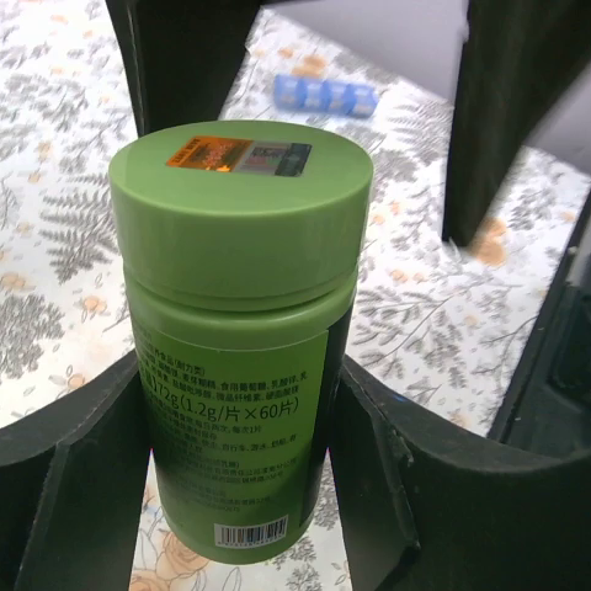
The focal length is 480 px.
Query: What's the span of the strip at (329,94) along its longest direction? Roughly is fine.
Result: 12 cm
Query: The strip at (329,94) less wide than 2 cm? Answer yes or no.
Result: no
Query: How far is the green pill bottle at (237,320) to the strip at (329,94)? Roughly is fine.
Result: 52 cm
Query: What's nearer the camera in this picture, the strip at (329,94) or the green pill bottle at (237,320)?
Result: the green pill bottle
